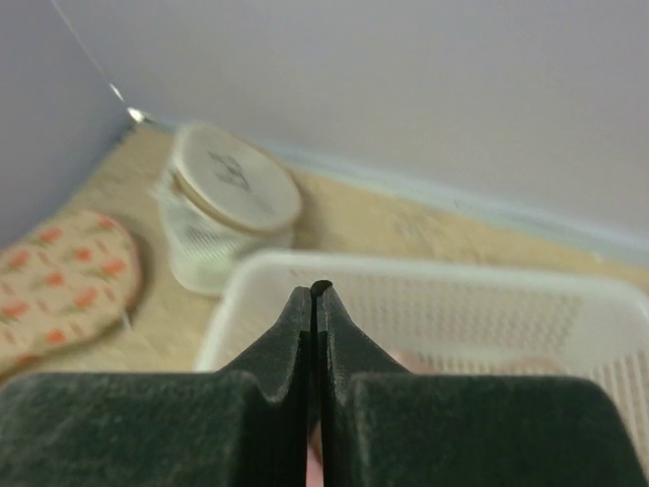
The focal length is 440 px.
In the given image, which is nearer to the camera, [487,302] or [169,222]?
[487,302]

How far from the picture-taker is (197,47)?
537 mm

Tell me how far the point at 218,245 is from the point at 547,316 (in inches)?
12.46

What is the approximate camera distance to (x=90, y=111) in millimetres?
701

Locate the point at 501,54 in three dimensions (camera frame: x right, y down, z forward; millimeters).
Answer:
(146, -156, 364)

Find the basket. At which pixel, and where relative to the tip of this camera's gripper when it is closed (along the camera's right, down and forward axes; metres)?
[490, 304], offset (0.146, 0.035, 0.227)

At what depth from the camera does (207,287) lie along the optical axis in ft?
1.615

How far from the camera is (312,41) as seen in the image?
1.466 ft

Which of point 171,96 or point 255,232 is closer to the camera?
point 255,232

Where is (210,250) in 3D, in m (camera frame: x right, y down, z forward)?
(-0.119, 0.007, 0.457)

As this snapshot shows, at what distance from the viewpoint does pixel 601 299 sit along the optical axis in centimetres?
34.0

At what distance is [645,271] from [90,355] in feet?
2.015

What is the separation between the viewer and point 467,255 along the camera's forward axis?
0.490 meters

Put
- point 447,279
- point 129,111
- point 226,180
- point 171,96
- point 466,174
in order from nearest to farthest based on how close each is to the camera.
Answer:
1. point 447,279
2. point 226,180
3. point 466,174
4. point 171,96
5. point 129,111

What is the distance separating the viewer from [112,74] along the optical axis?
26.98 inches

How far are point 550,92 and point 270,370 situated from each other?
1.264 ft

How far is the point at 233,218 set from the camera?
1.424 ft

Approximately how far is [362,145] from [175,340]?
0.320 metres
